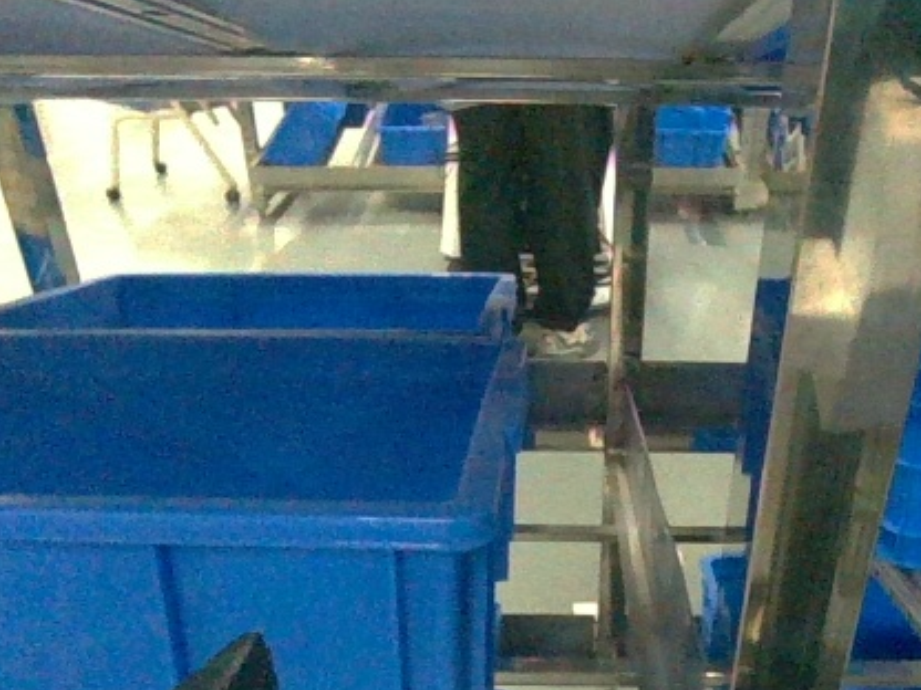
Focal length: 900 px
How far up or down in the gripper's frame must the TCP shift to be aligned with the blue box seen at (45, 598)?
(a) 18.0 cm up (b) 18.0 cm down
b
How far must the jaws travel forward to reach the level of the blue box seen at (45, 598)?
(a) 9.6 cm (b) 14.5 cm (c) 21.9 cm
c
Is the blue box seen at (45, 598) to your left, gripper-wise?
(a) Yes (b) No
a
